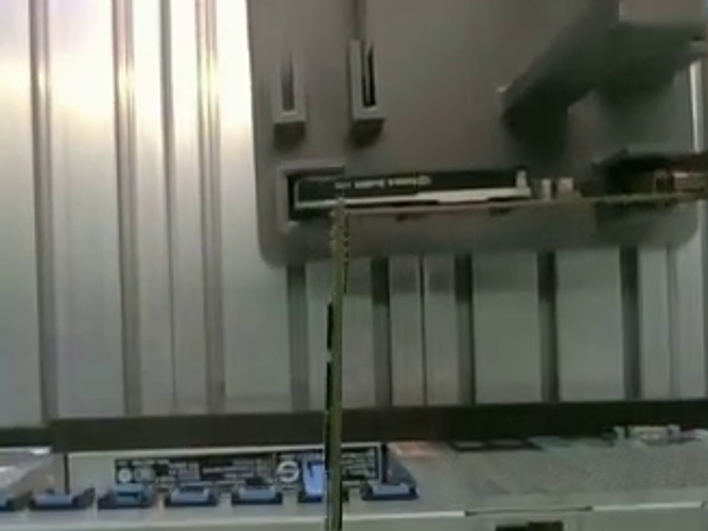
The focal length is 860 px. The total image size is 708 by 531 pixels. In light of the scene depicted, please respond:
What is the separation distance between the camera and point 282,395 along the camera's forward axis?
400 mm

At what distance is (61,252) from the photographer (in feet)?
1.299

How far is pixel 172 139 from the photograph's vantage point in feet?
1.329

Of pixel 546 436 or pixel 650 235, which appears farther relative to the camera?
pixel 650 235

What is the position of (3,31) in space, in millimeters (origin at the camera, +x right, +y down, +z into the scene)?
(-167, -111, 402)

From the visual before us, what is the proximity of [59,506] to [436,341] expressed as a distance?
20.8 cm

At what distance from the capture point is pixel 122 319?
1.298 feet

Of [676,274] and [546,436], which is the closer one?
[546,436]

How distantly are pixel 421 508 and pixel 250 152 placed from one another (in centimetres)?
21.6

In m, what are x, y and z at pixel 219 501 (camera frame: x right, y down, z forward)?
(-0.042, 0.075, 0.262)

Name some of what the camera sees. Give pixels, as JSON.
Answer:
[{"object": "ram", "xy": [334, 391]}]

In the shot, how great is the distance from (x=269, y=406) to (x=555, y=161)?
0.177 metres

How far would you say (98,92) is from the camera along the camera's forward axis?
404 mm

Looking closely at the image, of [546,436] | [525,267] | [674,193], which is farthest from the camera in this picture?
[525,267]

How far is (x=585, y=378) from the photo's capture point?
414mm

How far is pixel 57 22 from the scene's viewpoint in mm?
405

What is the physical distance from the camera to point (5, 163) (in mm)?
397

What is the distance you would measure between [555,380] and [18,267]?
261 mm
